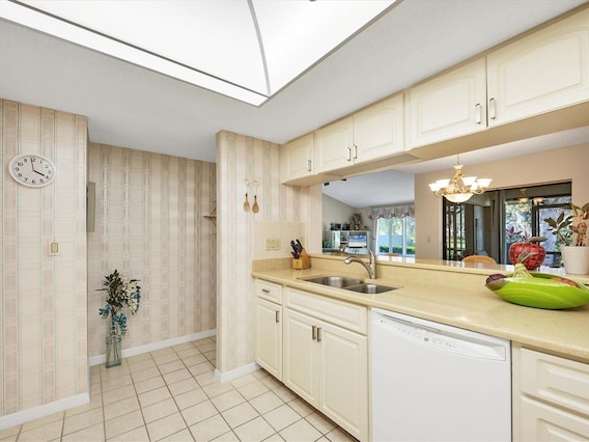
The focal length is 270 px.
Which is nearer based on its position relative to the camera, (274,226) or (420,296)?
(420,296)

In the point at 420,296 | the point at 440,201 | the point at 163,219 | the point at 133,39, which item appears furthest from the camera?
the point at 440,201

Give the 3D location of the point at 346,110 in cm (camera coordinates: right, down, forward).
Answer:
(38, -78, 193)

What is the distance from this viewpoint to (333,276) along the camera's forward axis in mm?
2313

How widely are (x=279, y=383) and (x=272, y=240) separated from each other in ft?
4.02

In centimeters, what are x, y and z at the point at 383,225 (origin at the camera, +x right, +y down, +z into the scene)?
(302, 16, 911)

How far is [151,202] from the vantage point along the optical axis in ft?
10.3

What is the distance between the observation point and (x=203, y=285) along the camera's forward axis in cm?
341

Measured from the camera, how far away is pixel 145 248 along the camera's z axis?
308cm

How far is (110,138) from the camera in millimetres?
2669

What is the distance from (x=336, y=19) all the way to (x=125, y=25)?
88cm

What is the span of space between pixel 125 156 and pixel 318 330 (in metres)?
2.68

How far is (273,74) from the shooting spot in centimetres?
145

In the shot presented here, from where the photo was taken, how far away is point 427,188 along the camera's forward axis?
188 inches

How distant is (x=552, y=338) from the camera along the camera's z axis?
847 millimetres

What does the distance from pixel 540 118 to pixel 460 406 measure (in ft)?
4.15

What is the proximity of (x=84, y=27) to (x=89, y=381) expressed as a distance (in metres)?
2.58

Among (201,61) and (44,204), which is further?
(44,204)

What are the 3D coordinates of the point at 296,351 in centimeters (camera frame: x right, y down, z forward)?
(2, 93, 197)

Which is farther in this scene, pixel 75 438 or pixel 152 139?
pixel 152 139

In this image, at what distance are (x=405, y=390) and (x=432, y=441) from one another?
7.9 inches

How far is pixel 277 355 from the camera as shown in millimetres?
2166

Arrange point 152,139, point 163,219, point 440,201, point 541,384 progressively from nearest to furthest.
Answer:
point 541,384 < point 152,139 < point 163,219 < point 440,201
